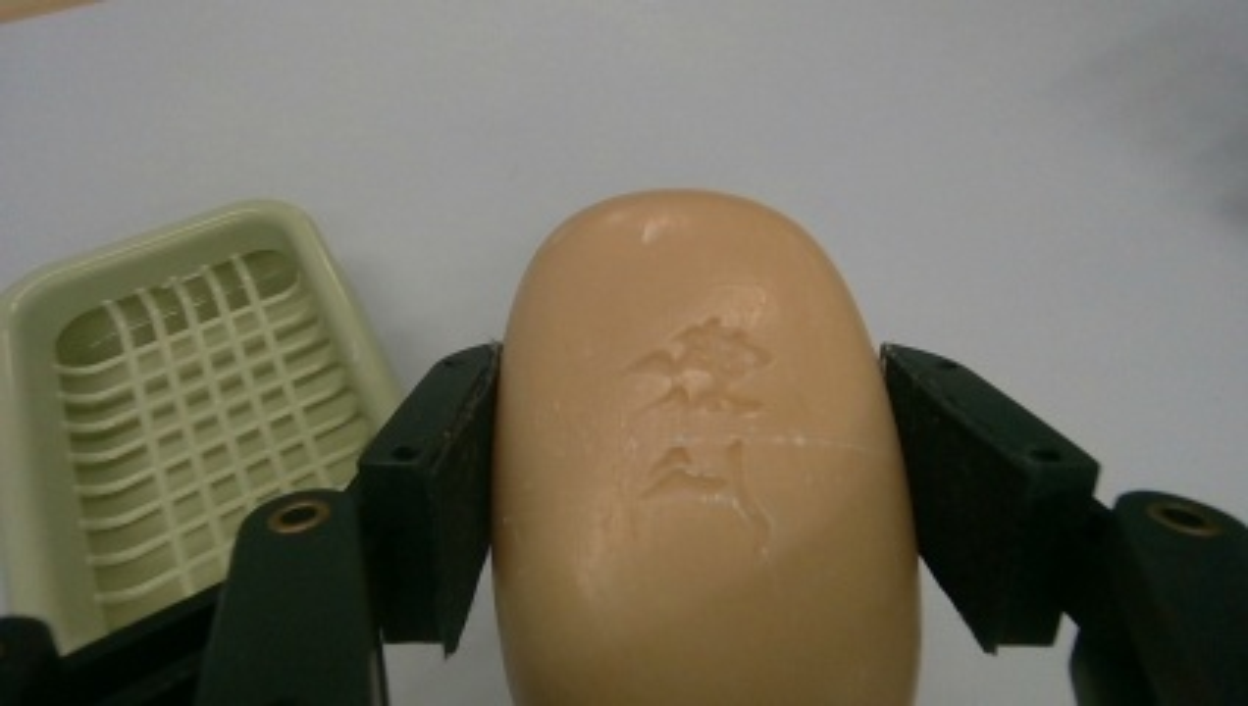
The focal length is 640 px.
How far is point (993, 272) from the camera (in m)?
0.23
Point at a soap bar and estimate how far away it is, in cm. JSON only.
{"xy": [707, 563], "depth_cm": 7.1}
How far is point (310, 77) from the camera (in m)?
0.27
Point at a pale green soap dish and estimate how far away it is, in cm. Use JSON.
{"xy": [201, 389], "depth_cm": 17.6}
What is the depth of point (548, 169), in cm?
24.9
